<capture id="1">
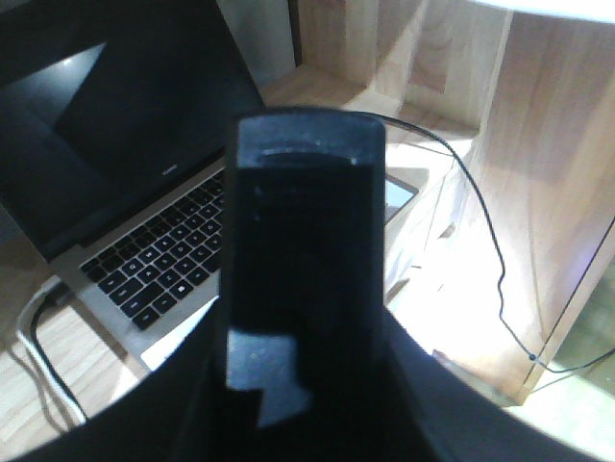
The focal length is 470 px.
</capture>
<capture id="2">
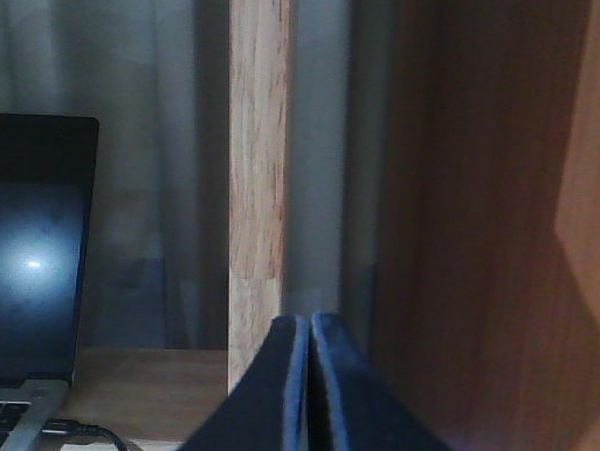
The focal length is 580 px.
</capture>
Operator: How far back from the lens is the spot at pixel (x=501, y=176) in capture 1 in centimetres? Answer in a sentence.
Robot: The image puts the spot at pixel (x=501, y=176) in capture 1 at a depth of 64.9 cm.
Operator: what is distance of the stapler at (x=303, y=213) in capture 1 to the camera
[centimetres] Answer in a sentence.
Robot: From where the picture was taken, the stapler at (x=303, y=213) in capture 1 is about 9.0 cm away.
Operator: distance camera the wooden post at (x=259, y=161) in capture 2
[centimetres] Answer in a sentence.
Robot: By my estimate, the wooden post at (x=259, y=161) in capture 2 is 22.6 cm from the camera.
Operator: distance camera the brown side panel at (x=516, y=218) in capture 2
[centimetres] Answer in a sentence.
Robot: By my estimate, the brown side panel at (x=516, y=218) in capture 2 is 37.0 cm from the camera.
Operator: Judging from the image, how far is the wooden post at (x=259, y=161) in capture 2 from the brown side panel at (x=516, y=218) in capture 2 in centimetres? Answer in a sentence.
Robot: Measured in 3D, the distance from the wooden post at (x=259, y=161) in capture 2 to the brown side panel at (x=516, y=218) in capture 2 is 21.2 cm.
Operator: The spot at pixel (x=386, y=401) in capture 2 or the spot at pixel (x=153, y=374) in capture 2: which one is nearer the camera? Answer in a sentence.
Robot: Comparing the spot at pixel (x=386, y=401) in capture 2 and the spot at pixel (x=153, y=374) in capture 2, the smaller distance from the camera belongs to the spot at pixel (x=386, y=401) in capture 2.
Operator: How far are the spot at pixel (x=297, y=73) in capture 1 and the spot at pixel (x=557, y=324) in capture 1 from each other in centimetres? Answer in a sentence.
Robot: distance from the spot at pixel (x=297, y=73) in capture 1 to the spot at pixel (x=557, y=324) in capture 1 is roughly 62.2 cm
